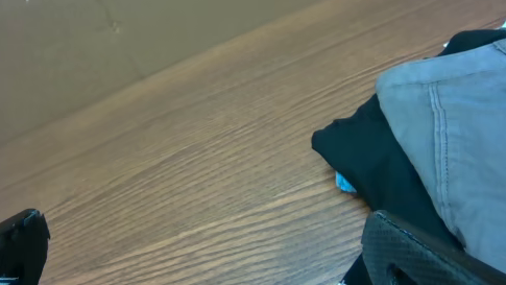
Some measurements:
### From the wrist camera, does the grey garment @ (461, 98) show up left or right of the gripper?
right

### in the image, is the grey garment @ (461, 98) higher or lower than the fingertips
higher

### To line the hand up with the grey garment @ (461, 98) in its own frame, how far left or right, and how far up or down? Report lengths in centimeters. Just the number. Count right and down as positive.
(19.8, 3.3)

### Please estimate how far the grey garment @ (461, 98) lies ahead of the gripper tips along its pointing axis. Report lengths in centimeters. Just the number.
16.8

